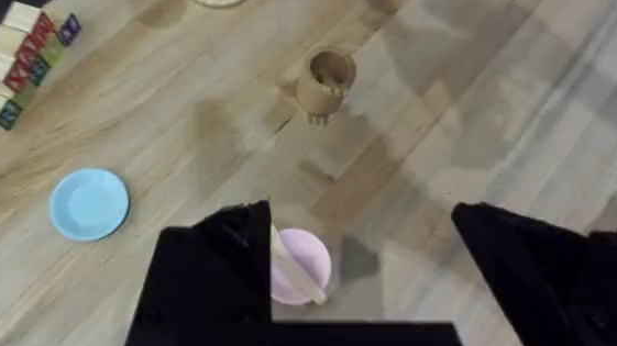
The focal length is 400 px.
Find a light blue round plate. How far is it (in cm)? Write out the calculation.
Pixel: (90, 194)
Endpoints: (50, 204), (129, 204)
Span in pixels = 129 − 50 = 79 px
Actual span ≈ 8.0 cm
Depth = focal length × actual span / span in pixels = 400 × 8.0 / 79 = 40.5 cm
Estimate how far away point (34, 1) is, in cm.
141.2
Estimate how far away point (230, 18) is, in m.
0.51
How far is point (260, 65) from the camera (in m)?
0.49
